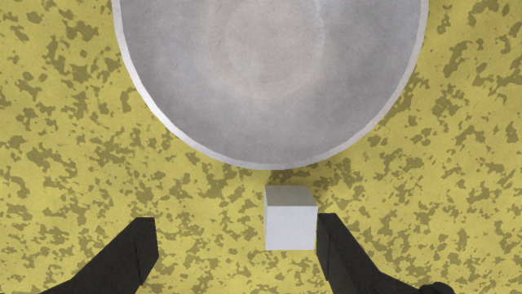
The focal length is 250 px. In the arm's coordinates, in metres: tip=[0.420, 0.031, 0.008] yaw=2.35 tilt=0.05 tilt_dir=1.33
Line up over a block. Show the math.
Block: pixel (289, 217)
Going straight down, the gripper lands at: (241, 185)
Error right in the picture: about 0.028 m
Error up in the picture: about -0.008 m
Picture right, in the arm's axes = (cos(yaw), sin(yaw)) = (cos(2.35), sin(2.35)) = (-0.703, 0.711)
Picture up, in the arm's axes = (-sin(yaw), cos(yaw)) = (-0.711, -0.703)
Move = error right * picture right + error up * picture up = 0.028 * (-0.703, 0.711) + (-0.008) * (-0.711, -0.703) = (-0.014, 0.026) m
Target = tip + move = (0.420, 0.031) + (-0.014, 0.026) = (0.406, 0.057) m
Distance to move = sqrt((-0.014)^2 + 0.026^2) = 0.030 m
Lined up already (within 0.02 m)? 0.030 >= 0.02, so no
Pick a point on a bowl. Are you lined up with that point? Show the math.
Bowl: pixel (270, 72)
Going straight down, the gripper lands at: (241, 185)
Error right in the picture: about 0.019 m
Error up in the picture: about 0.072 m
Picture right, in the arm's axes = (cos(yaw), sin(yaw)) = (cos(2.35), sin(2.35)) = (-0.703, 0.711)
Picture up, in the arm's axes = (-sin(yaw), cos(yaw)) = (-0.711, -0.703)
Move = error right * picture right + error up * picture up = 0.019 * (-0.703, 0.711) + 0.072 * (-0.711, -0.703) = (-0.065, -0.037) m
Target = tip + move = (0.420, 0.031) + (-0.065, -0.037) = (0.355, -0.006) m
Distance to move = sqrt((-0.065)^2 + (-0.037)^2) = 0.075 m
Lined up (within 0.02 m)? 0.075 >= 0.02, so no
